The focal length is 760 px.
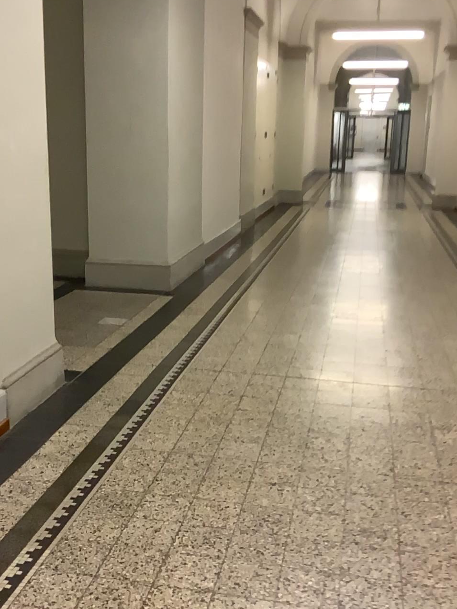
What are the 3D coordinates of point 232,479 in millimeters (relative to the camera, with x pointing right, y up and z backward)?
(17, -747, -3268)

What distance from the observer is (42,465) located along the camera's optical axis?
335 cm

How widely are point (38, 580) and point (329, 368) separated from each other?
2.59 meters

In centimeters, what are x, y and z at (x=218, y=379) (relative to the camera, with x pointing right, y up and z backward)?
(-6, -44, -450)

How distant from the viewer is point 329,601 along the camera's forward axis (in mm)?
2446

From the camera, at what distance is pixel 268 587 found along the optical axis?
251 centimetres

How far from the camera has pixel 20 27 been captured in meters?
3.63

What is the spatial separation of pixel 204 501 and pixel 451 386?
1988 mm

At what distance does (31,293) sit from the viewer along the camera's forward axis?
4.01m

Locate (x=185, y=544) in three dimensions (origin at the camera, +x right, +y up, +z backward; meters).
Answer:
(-0.15, -0.86, -2.76)

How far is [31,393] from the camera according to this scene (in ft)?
13.2

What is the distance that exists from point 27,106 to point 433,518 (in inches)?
105

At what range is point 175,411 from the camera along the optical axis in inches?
158

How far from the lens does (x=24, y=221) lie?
153 inches

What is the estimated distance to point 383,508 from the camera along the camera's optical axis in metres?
3.05
